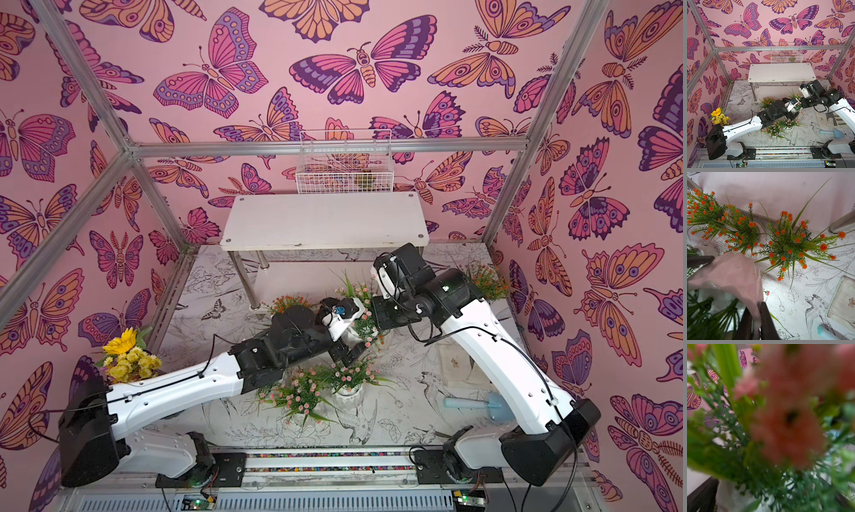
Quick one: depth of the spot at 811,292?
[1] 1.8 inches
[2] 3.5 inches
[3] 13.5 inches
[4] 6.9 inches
[3]

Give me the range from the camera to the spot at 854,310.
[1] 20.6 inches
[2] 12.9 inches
[2]

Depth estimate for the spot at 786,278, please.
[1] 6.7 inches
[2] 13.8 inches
[2]

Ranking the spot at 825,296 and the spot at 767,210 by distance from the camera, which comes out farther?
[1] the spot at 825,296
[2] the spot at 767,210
[1]

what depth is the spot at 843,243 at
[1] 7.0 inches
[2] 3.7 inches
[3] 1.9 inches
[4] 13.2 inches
[4]

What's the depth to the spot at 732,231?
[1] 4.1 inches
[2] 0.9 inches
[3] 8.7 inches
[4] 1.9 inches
[3]

